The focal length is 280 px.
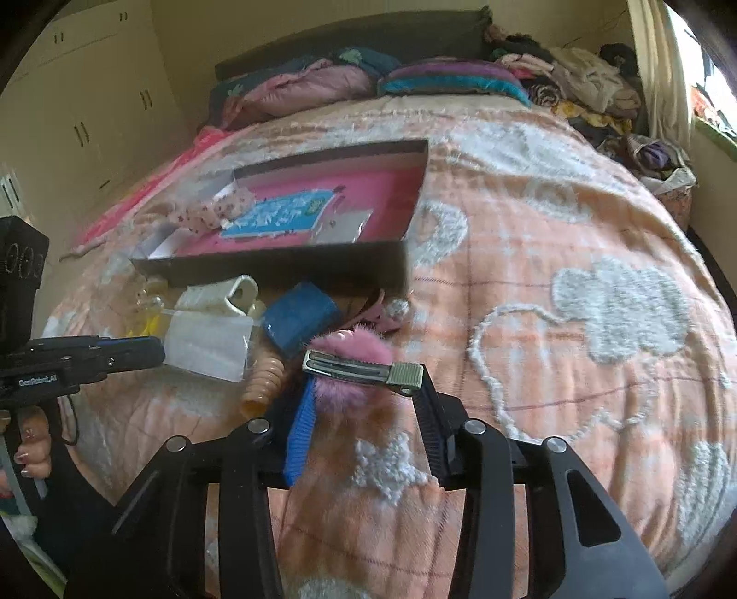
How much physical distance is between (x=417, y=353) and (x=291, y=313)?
74mm

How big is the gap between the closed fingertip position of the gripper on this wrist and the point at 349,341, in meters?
0.025

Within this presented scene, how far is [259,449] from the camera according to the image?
2.61 inches

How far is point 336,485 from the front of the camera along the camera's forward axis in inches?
4.34

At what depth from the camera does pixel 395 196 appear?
0.859ft

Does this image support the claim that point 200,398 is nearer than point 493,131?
Yes

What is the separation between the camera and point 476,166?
0.934 ft

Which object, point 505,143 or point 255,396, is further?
point 505,143

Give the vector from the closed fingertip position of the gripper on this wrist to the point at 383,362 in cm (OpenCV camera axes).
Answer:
(0.6, -1.2, -1.8)

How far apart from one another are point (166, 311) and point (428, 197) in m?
0.262

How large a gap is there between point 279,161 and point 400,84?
91.2cm

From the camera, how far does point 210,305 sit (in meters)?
0.162

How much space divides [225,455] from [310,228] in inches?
8.48

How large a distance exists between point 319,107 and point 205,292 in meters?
1.273

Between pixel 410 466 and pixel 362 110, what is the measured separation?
945 millimetres

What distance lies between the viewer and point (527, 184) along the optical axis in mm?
236

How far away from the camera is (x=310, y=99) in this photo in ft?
3.477

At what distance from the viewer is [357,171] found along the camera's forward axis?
1.081ft

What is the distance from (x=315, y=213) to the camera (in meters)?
0.263

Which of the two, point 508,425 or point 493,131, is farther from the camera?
point 493,131

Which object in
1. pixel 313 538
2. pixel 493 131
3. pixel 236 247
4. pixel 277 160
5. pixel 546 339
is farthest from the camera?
pixel 493 131

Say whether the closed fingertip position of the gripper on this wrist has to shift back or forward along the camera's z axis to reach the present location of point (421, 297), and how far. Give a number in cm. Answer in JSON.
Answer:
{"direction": "forward", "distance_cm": 4.5}

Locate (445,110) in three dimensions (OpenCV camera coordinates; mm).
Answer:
(192, -468, 557)

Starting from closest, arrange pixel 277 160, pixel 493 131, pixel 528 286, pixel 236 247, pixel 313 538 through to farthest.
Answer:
pixel 313 538 → pixel 528 286 → pixel 236 247 → pixel 277 160 → pixel 493 131

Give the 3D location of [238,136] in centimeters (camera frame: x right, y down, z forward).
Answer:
(-55.7, -72.1, 98.6)

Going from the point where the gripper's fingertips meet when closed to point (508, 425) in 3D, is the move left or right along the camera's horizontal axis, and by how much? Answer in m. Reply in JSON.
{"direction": "right", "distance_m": 0.066}

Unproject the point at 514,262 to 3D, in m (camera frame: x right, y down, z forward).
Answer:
(0.102, -0.027, 0.176)
